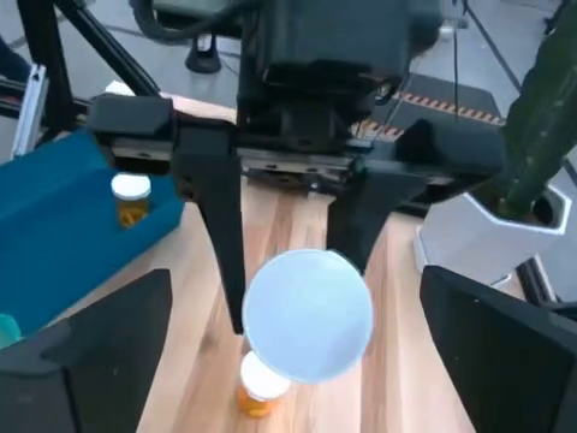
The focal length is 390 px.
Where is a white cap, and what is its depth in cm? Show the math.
Position in the image: (131, 185)
Edges: (112, 187), (150, 187)
Apparent size = 150 - 112 = 38 px
Actual size ≈ 4.5 cm
Distance = focal length · actual size / apparent size = 390 · 4.5 / 38 = 46.2 cm
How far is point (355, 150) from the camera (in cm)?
18.1
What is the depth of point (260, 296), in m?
0.13
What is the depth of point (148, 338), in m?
0.09
